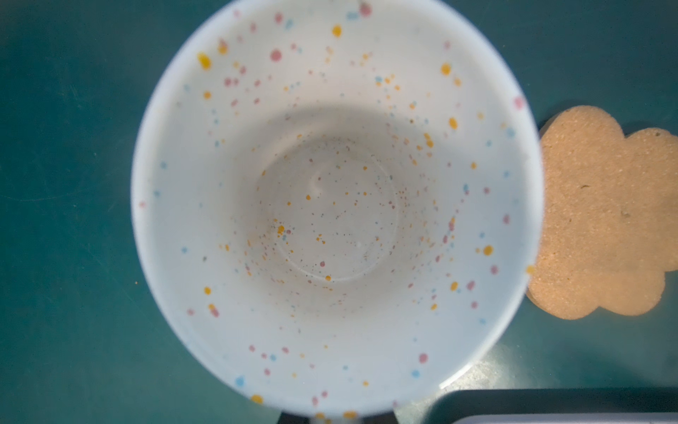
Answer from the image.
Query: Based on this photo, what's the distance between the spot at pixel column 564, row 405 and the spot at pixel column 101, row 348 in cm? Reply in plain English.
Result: A string stretched from the spot at pixel column 564, row 405 to the spot at pixel column 101, row 348 would measure 31.8 cm.
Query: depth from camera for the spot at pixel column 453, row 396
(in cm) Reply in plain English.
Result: The range from the camera to the spot at pixel column 453, row 396 is 16.1 cm.
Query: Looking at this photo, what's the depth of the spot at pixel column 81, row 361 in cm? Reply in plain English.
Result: The depth of the spot at pixel column 81, row 361 is 16.2 cm.
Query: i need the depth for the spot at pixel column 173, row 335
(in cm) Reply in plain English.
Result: The distance between the lens and the spot at pixel column 173, row 335 is 15.9 cm.
